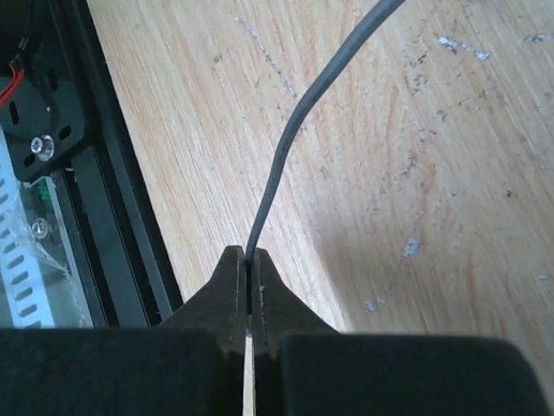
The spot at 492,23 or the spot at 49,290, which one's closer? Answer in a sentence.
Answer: Between the spot at 49,290 and the spot at 492,23, the one closer to the camera is the spot at 492,23.
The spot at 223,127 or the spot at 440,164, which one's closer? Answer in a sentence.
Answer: Between the spot at 440,164 and the spot at 223,127, the one closer to the camera is the spot at 440,164.
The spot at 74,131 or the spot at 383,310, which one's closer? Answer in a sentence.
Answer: Between the spot at 383,310 and the spot at 74,131, the one closer to the camera is the spot at 383,310.
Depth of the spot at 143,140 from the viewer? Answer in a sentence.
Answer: The distance between the lens and the spot at 143,140 is 22.8 cm.
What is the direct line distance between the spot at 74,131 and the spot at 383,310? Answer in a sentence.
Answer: The Euclidean distance from the spot at 74,131 to the spot at 383,310 measures 18.9 cm.
